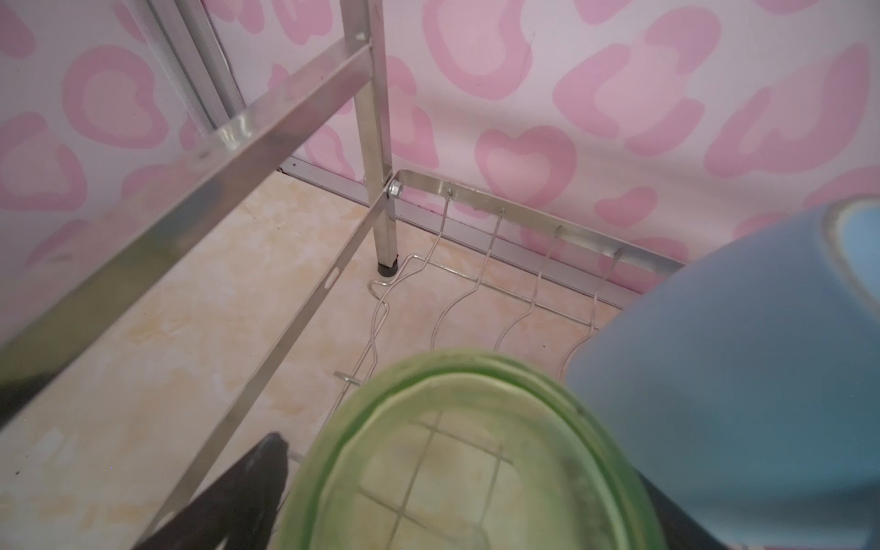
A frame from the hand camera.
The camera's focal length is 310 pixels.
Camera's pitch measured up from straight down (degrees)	33
